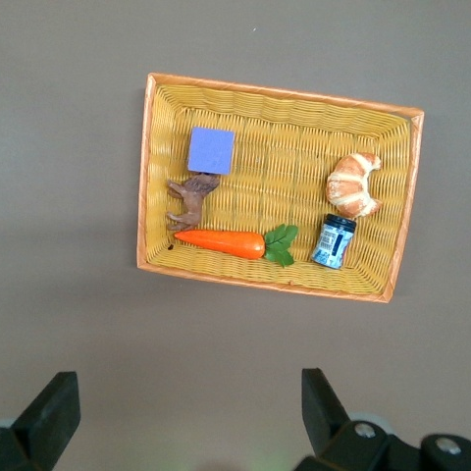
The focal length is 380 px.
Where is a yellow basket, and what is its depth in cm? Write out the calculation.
Pixel: (279, 93)
Endpoints: (140, 171), (411, 207)
Span in pixels = √((411 - 140)² + (207 - 171)²) = 273 px
True span ≈ 39.4 cm
Depth = focal length × true span / span in pixels = 380 × 39.4 / 273 = 54.8 cm
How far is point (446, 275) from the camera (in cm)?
62.5
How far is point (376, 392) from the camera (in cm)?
66.2
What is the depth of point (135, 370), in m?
0.665
